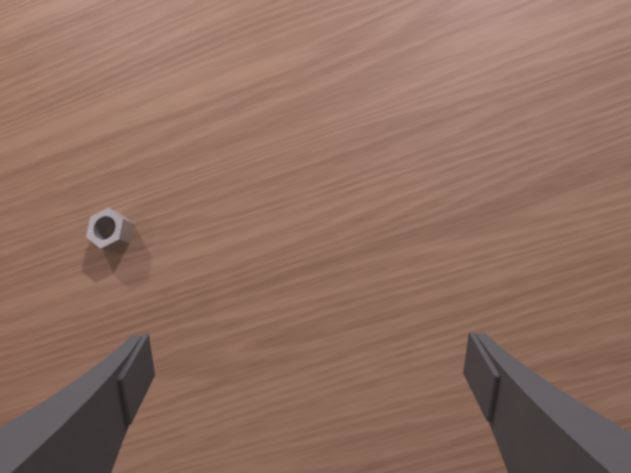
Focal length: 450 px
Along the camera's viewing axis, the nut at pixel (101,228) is 8.1 inches out.
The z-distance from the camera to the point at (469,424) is 6.5 inches.
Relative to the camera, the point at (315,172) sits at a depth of 7.8 inches.
